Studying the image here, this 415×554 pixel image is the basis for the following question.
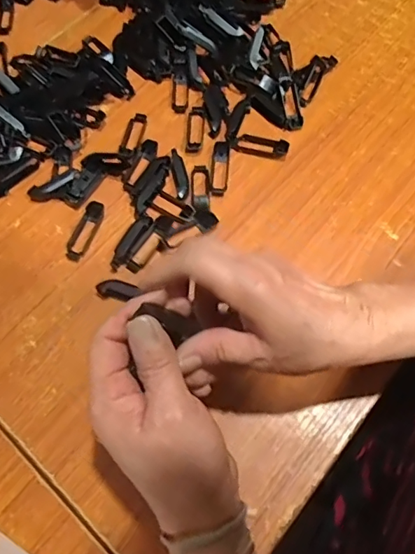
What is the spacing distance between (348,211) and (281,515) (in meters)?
0.256

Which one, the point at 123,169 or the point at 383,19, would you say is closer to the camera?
the point at 123,169

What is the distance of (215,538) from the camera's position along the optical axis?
10.29 inches

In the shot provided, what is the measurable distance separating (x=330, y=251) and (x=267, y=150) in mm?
118

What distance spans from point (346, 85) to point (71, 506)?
457 millimetres

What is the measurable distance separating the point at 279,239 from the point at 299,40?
0.821ft

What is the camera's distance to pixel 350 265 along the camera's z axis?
421mm

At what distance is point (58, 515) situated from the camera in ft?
1.198

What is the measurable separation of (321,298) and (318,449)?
13.3 centimetres

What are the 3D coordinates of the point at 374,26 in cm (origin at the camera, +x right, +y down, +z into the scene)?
(18.8, -28.3, 51.7)

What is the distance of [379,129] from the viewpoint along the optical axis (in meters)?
0.469

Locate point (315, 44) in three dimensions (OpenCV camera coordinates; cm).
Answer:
(12.0, -26.0, 51.5)

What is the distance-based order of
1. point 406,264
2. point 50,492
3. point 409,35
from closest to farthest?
point 50,492 < point 406,264 < point 409,35

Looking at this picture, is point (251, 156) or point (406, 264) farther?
point (251, 156)

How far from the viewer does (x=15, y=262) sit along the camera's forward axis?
1.448 feet

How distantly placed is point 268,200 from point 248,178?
0.030 metres

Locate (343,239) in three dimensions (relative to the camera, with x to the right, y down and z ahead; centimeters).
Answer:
(12.3, -3.4, 42.9)

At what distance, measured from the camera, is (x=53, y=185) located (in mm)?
459

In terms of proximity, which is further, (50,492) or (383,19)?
(383,19)

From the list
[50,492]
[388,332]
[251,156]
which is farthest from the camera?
[251,156]

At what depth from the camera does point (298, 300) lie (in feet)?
0.951

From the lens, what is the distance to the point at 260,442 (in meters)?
0.370

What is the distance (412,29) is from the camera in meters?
0.510
